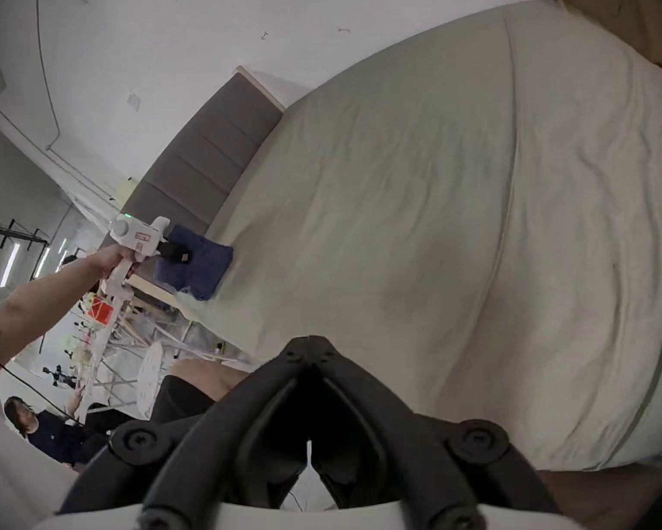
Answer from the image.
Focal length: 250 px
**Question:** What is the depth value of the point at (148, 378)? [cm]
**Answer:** 70.7cm

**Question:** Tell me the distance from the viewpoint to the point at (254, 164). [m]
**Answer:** 0.967m

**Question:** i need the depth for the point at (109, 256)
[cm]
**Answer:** 42.3cm

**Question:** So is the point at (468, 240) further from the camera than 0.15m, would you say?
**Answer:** Yes

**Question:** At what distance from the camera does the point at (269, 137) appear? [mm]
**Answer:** 1064mm

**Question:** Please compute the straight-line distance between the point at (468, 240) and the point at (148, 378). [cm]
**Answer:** 106.6cm

